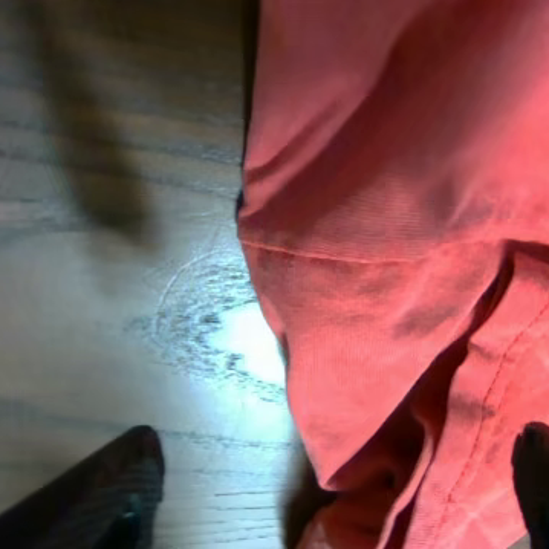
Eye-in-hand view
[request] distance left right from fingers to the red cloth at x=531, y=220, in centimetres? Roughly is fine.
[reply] 5 cm right, roughly.
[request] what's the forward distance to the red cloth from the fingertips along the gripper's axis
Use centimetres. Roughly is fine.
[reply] Looks like 6 cm.
